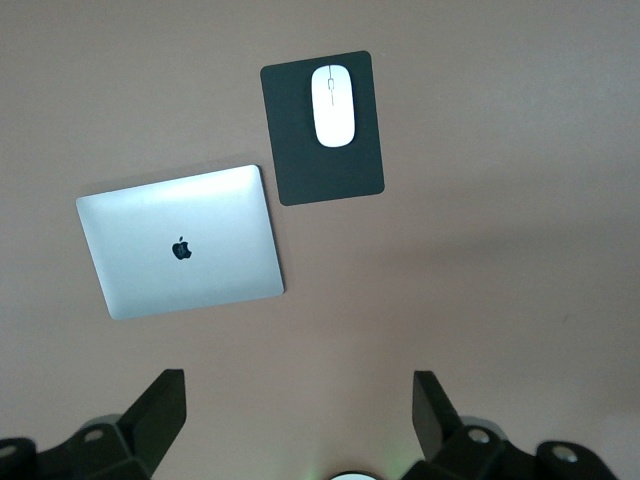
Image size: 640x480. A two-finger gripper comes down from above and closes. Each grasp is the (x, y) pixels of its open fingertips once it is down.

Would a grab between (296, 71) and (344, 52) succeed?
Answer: No

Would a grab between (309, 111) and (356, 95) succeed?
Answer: Yes

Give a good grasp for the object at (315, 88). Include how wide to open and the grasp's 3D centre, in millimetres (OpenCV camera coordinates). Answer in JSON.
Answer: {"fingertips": [[307, 111], [359, 104]], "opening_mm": 77, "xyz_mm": [15, -201, 572]}

